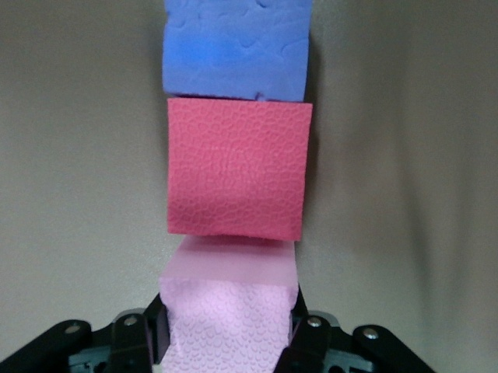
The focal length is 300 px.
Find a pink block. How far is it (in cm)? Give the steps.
Location: (237, 151)
Edge pixels: (169, 166), (304, 171)
Span in pixels = sqrt((304 - 169)^2 + (171 - 166)^2) = 135 px
Actual span ≈ 5.9 cm
Distance from the camera = focal length * actual span / span in pixels = 300 * 5.9 / 135 = 13.1 cm
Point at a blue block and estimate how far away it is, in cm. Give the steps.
Location: (230, 48)
Edge pixels: (163, 45), (307, 51)
Span in pixels = sqrt((307 - 163)^2 + (51 - 45)^2) = 144 px
Actual span ≈ 5.8 cm
Distance from the camera = focal length * actual span / span in pixels = 300 * 5.8 / 144 = 12.1 cm
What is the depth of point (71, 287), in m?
0.197
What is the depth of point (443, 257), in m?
0.203
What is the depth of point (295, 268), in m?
0.133
